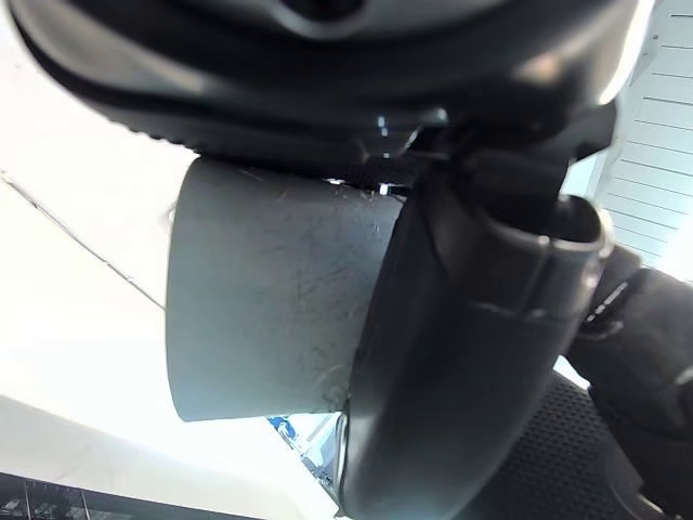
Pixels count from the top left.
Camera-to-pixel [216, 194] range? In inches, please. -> 2.8 inches
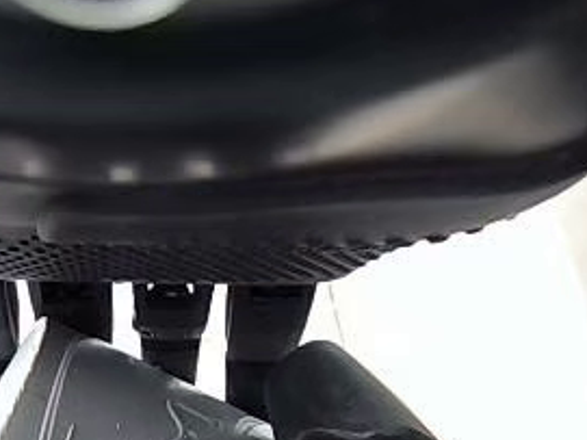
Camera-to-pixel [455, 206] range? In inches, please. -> 2.7 inches
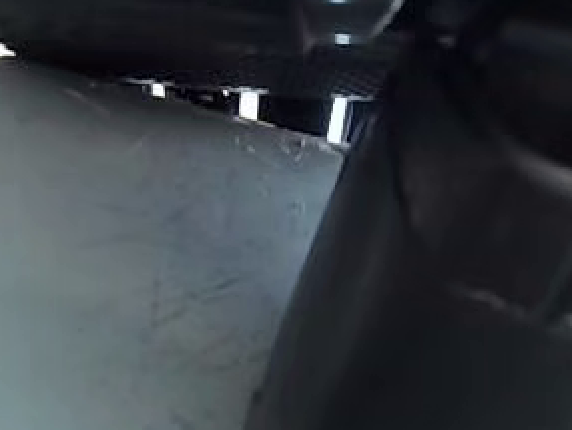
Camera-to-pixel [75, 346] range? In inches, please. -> 2.9 inches
